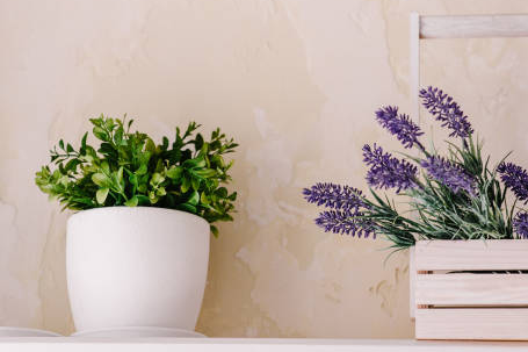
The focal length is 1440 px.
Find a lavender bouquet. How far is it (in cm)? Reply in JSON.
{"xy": [463, 189], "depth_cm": 138.3}
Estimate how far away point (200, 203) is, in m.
1.55
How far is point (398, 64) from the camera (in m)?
1.70
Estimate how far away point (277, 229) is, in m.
1.67
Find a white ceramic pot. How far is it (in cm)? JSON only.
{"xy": [136, 267], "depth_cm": 149.5}
